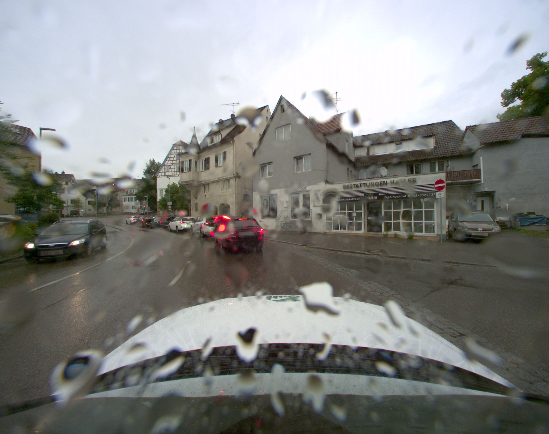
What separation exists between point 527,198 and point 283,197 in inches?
772

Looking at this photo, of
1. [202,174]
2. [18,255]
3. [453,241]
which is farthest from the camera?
[202,174]

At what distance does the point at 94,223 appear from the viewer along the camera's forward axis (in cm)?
903

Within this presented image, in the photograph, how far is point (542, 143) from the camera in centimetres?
1574

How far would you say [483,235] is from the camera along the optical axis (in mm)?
10619

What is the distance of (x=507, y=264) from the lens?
253 inches

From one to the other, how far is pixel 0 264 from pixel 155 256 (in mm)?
5687

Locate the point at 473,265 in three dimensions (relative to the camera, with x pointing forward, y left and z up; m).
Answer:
(6.37, -6.22, -1.49)

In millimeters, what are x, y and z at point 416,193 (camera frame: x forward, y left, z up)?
(11449, -7907, 1291)

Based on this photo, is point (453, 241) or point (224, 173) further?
point (224, 173)

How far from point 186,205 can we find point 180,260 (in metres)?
32.4

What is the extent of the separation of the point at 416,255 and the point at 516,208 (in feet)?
57.6

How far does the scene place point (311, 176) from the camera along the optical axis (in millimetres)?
16420

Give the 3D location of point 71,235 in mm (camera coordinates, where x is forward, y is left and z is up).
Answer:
(8651, 8150, -730)

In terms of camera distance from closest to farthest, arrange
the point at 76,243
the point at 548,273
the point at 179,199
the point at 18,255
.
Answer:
the point at 548,273 → the point at 76,243 → the point at 18,255 → the point at 179,199

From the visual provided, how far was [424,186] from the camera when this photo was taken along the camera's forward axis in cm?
1193

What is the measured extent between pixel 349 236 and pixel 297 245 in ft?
16.6

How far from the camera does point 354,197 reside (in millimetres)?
14015

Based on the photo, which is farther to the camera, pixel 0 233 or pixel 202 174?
pixel 202 174

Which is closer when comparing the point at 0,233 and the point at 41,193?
the point at 0,233

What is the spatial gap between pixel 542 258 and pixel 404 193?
5.85 meters

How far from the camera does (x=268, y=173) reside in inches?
770

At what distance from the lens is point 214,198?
2485cm
